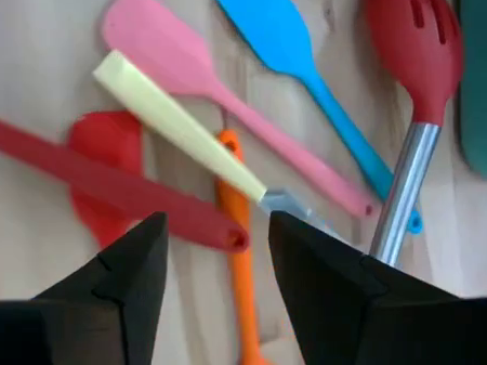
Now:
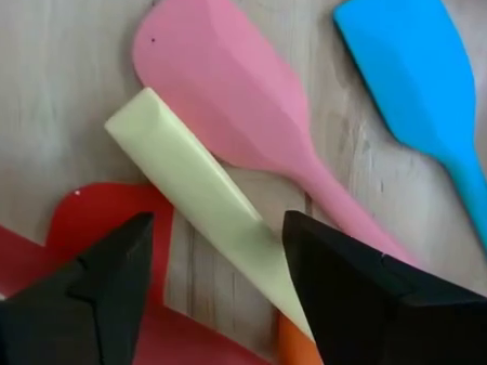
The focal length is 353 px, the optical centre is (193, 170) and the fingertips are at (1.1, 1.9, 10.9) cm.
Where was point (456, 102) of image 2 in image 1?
[298, 42]
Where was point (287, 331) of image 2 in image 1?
[227, 193]
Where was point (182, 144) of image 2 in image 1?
[144, 84]
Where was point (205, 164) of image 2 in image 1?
[160, 96]
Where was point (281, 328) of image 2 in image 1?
[222, 190]
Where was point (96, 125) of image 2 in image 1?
[86, 75]
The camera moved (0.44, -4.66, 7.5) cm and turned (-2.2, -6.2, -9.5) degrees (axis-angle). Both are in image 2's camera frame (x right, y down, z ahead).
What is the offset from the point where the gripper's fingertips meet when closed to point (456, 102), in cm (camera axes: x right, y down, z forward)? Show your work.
Same point in image 1: (298, 42)
Lens distortion: small
With the camera's turn undone = (298, 42) rotated by (2.2, 6.2, 9.5) degrees = (365, 44)
Parallax in x = 365 − 456 = -91 px
Pixels from centre = 365 − 193 = 172 px
Depth = (focal length × move right − pixels from centre × move ahead) / parallax = (353 × 0.44 − 172 × 7.5) / (-91) = (155.32 − 1290) / (-91) = -1134.68 / (-91) = 12.5 cm
Right of the camera ≈ 9.5 cm
Down from the camera ≈ -2.4 cm
Offset = (right, down, depth) − fingertips = (9.5, -2.4, 12.5) − (1.1, 1.9, 10.9) = (8.4, -4.3, 1.6) cm
Between the fingers? no
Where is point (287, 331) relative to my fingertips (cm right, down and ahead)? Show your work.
Same point in image 1: (227, 193)
Lens distortion: small
With the camera's turn undone = (227, 193) rotated by (2.2, 6.2, 9.5) degrees = (263, 188)
Parallax in y = 188 − 331 = -143 px
Pixels from centre = 188 − 170 = 18 px
Depth = (focal length × move down − pixels from centre × move ahead) / parallax = (353 × (-4.66) − 18 × 7.5) / (-143) = (-1644.98 − 135) / (-143) = -1779.98 / (-143) = 12.4 cm
Right of the camera = (x − centre x) × depth / focal length = (287 − 193) × 12.4 / 353 = 3.3 cm
Down from the camera = (y − centre y) × depth / focal length = (331 − 170) × 12.4 / 353 = 5.7 cm
Offset = (right, down, depth) − fingertips = (3.3, 5.7, 12.4) − (1.1, 1.9, 10.9) = (2.2, 3.8, 1.5) cm
Between the fingers? no
